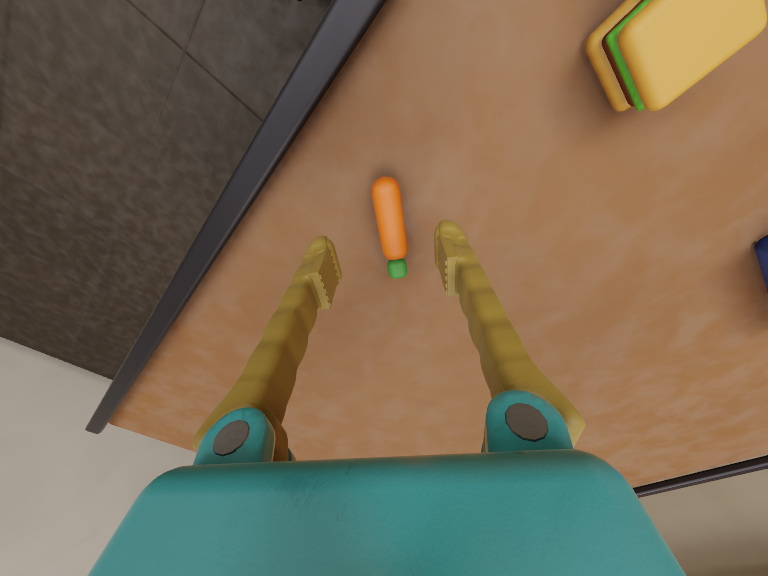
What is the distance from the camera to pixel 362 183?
0.232 metres

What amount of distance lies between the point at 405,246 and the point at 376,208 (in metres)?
0.044

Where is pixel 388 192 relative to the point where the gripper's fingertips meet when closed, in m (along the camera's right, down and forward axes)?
(0.003, -0.053, 0.038)

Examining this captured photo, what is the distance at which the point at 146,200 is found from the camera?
1074 millimetres

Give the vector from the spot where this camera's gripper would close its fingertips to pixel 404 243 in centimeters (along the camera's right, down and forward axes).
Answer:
(1.8, -1.8, 6.8)

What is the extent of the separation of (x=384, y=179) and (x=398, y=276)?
8.7 cm

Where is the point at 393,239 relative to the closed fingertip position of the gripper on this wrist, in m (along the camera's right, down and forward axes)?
(0.007, -0.020, 0.061)

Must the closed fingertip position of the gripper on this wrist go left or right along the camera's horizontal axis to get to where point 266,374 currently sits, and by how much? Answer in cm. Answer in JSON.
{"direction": "left", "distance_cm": 4.2}

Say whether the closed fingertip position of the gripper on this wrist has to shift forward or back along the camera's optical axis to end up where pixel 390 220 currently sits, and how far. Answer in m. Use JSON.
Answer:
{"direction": "forward", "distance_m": 0.051}

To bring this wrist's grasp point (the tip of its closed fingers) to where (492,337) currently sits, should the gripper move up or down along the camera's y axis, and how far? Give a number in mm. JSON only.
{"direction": "down", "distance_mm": 40}

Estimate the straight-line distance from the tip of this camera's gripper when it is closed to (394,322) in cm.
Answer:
16.4

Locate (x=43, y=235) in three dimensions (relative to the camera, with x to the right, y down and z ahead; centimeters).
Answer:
(-147.9, -22.8, 117.1)

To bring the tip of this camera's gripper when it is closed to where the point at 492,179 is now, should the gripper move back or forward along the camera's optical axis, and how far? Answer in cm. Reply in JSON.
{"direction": "forward", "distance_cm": 5.4}

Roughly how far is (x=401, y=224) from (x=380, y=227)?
18mm

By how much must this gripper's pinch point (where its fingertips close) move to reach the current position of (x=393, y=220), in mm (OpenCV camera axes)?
(7, -34, 52)

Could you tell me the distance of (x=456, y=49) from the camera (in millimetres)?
181

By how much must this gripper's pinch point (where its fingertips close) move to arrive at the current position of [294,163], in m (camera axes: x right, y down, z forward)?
(-0.075, -0.081, 0.049)

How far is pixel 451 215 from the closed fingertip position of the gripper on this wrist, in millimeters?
104

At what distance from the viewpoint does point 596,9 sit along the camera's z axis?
0.169 metres

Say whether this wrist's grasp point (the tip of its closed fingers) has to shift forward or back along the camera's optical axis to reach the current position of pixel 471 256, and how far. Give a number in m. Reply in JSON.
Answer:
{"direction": "back", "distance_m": 0.040}
